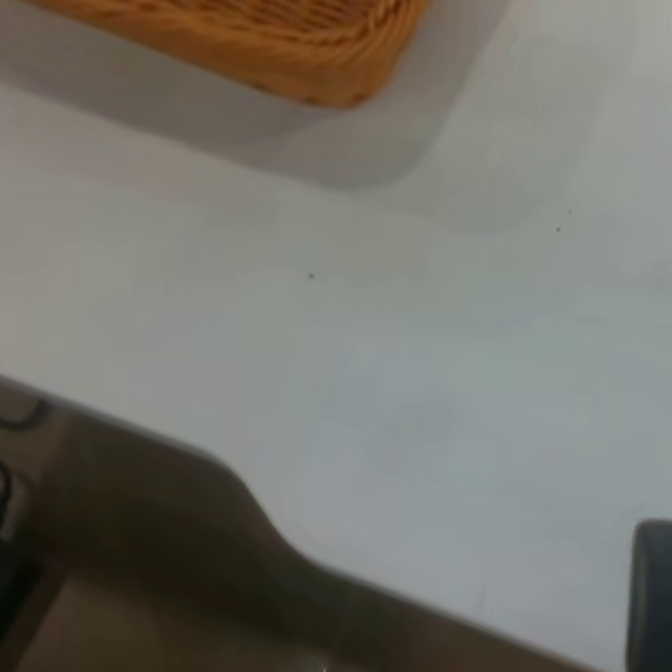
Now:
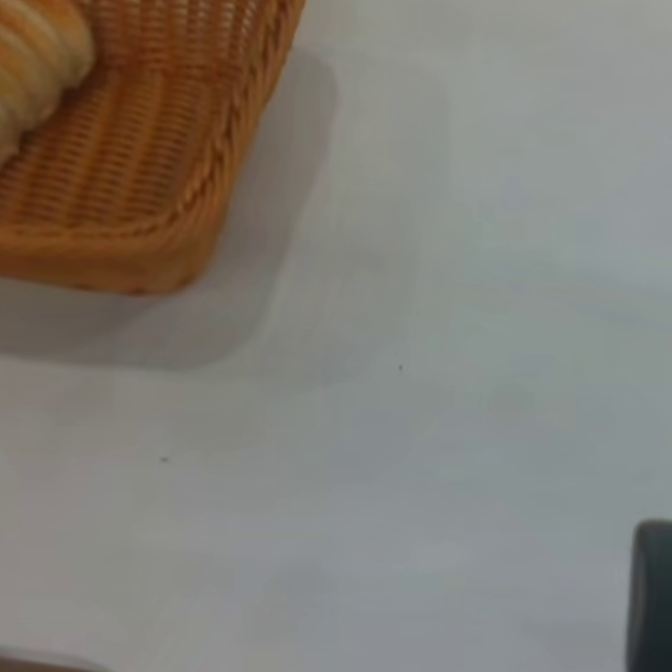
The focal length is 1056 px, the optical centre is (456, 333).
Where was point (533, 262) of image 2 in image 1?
out of view
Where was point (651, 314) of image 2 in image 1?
out of view
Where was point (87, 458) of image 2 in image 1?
[238, 260]
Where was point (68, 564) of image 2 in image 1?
[206, 359]
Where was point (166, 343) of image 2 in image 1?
[329, 159]
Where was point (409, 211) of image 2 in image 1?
[600, 63]
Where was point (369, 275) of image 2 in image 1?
[545, 126]
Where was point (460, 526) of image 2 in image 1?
[590, 401]
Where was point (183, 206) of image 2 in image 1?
[374, 21]
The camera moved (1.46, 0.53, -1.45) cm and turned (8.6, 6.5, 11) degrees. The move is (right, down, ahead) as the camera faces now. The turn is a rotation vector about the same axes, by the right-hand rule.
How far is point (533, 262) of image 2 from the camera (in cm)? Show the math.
Same point in image 1: out of view, so can't triangulate
Depth by eye ≈ 51.2 cm
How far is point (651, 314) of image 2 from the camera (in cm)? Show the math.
Same point in image 1: out of view, so can't triangulate
Depth by eye ≈ 50.1 cm
